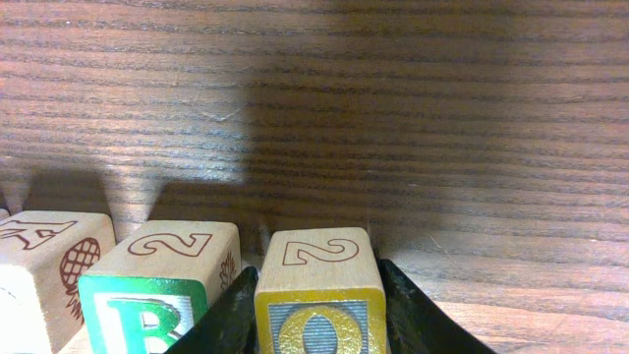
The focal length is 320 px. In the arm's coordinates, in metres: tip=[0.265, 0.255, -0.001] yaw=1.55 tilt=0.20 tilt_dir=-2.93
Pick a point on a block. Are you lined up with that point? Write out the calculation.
Block: pixel (319, 291)
Where the gripper would land: (310, 292)
Error right in the image ≈ 0.003 m
Error up in the image ≈ 0.014 m
Image right, in the arm's axes = (cos(yaw), sin(yaw)) = (cos(1.55), sin(1.55)) = (0.021, 1.000)
Image up, in the arm's axes = (-sin(yaw), cos(yaw)) = (-1.000, 0.021)
Move = error right × image right + error up × image up = 0.003 × (0.021, 1.000) + 0.014 × (-1.000, 0.021) = (-0.014, 0.003) m
Goal = tip + move = (0.265, 0.255) + (-0.014, 0.003) = (0.251, 0.258) m
Length of the move = √((-0.014)² + 0.003²) = 0.014 m
Lined up (within 0.02 m)? 0.014 < 0.02, so yes
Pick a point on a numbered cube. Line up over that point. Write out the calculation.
Numbered cube: pixel (151, 286)
Where the gripper would land: (310, 292)
Error right in the image ≈ -0.035 m
Error up in the image ≈ 0.014 m
Image right, in the arm's axes = (cos(yaw), sin(yaw)) = (cos(1.55), sin(1.55)) = (0.021, 1.000)
Image up, in the arm's axes = (-sin(yaw), cos(yaw)) = (-1.000, 0.021)
Move = error right × image right + error up × image up = -0.035 × (0.021, 1.000) + 0.014 × (-1.000, 0.021) = (-0.015, -0.035) m
Goal = tip + move = (0.265, 0.255) + (-0.015, -0.035) = (0.250, 0.220) m
Length of the move = √((-0.015)² + (-0.035)²) = 0.038 m
Lined up to begin with (within 0.02 m)? 0.038 ≥ 0.02, so no
